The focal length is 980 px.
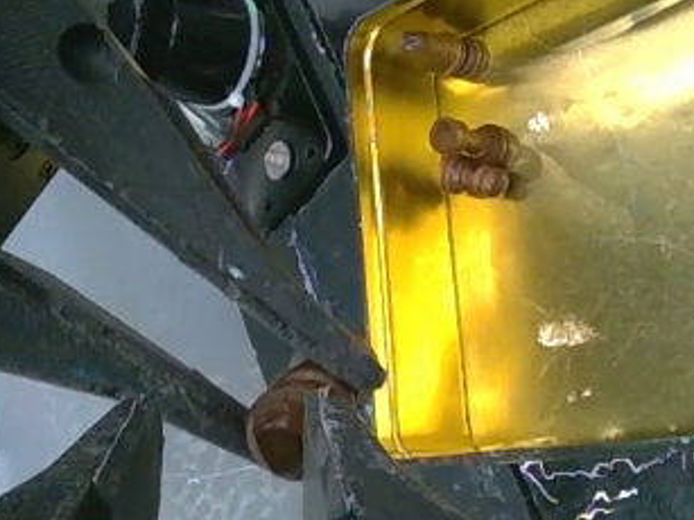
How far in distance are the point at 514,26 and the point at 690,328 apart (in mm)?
137

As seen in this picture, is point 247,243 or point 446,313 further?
point 446,313

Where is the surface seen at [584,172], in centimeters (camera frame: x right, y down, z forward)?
(8.3, -3.1, 35.5)

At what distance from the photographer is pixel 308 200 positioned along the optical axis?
485mm

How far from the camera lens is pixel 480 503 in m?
0.387

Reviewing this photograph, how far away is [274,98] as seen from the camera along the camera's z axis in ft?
1.652

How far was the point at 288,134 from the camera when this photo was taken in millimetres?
493

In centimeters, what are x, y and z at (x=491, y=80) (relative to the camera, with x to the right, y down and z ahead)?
(5.6, -7.0, 39.2)

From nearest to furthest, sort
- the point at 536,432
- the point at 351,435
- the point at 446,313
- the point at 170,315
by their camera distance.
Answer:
the point at 351,435
the point at 536,432
the point at 446,313
the point at 170,315

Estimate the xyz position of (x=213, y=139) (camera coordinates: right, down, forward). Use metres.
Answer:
(-0.074, -0.066, 0.538)

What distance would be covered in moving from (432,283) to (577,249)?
0.061m

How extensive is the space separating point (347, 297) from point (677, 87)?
0.182 metres

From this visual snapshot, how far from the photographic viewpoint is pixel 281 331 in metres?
0.164

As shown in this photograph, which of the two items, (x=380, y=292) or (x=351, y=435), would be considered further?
(x=380, y=292)

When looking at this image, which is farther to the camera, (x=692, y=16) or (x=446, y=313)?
(x=446, y=313)

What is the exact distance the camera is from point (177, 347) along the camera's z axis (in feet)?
1.848

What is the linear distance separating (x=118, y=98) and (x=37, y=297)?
3.2 cm

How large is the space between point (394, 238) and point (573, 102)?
0.083 m

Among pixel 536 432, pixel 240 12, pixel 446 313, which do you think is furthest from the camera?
pixel 240 12

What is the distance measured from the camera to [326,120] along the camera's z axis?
47.7cm

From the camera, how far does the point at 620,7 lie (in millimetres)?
348

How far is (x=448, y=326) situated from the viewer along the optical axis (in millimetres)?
390

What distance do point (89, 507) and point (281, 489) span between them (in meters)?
0.387
